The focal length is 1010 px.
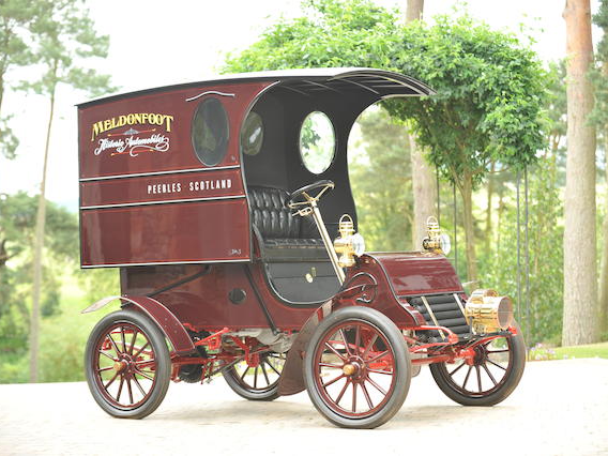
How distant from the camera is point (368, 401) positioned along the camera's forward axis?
6826 millimetres

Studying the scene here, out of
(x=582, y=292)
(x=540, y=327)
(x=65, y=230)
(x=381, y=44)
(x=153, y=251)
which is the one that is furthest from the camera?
(x=65, y=230)

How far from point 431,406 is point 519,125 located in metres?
4.60

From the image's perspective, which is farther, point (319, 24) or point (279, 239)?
point (319, 24)

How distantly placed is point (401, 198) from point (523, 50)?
879 inches

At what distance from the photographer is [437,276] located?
7527 mm

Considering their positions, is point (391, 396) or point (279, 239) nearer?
point (391, 396)

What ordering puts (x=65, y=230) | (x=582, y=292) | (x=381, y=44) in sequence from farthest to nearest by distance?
(x=65, y=230) → (x=582, y=292) → (x=381, y=44)

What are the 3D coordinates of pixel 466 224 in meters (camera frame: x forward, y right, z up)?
(12.94, 2.07, 0.05)

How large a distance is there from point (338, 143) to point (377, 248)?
27131 mm

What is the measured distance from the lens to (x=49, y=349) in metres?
31.4

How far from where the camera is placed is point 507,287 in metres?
22.9

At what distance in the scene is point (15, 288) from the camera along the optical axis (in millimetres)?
33064

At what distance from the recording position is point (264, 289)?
764cm

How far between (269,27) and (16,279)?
22.1 meters

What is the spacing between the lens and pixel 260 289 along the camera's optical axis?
7659mm

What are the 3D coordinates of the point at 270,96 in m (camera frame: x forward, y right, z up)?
(8.59, -0.29, 1.11)

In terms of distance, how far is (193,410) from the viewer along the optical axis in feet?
27.6

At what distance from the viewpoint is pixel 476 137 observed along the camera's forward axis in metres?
12.5

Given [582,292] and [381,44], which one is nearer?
[381,44]

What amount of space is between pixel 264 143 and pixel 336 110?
80cm

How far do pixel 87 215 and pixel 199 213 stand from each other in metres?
1.16

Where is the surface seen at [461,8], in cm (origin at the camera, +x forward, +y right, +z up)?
(1312, 204, 285)
